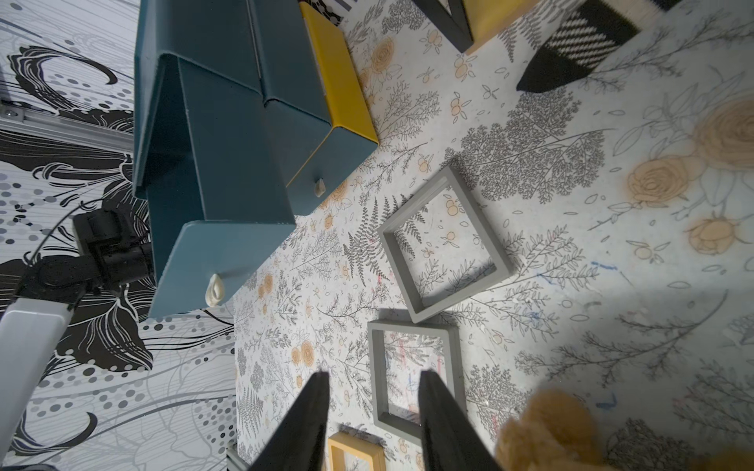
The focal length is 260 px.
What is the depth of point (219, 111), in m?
0.191
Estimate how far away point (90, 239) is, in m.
0.433
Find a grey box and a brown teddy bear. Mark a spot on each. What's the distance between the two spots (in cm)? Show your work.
Grey box: pixel (446, 179), depth ≈ 25.8 cm
Brown teddy bear: pixel (548, 440), depth ≈ 15.0 cm
Offset in the image plane ≈ 16.3 cm
Depth offset = 25.8 - 15.0 = 10.8 cm
Straight-line distance = √(offset in the image plane² + depth offset²) = √(16.3² + 10.8²) = 19.6 cm
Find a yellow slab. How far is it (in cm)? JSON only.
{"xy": [346, 105], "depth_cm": 31.5}
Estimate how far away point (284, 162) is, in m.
0.308
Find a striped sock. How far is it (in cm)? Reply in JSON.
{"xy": [598, 28], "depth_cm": 17.1}
